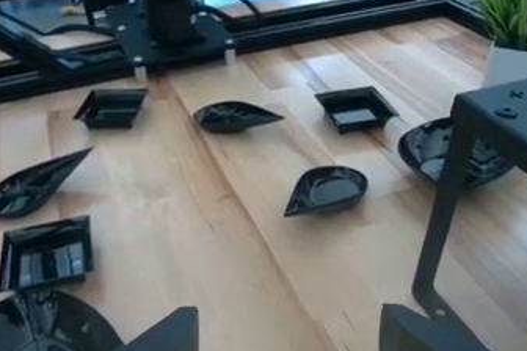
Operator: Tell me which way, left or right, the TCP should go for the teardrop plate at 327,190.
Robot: right
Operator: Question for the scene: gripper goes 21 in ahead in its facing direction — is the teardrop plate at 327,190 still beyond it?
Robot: no
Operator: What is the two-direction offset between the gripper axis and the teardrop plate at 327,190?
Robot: 2.0 in to the right / 1.8 in down
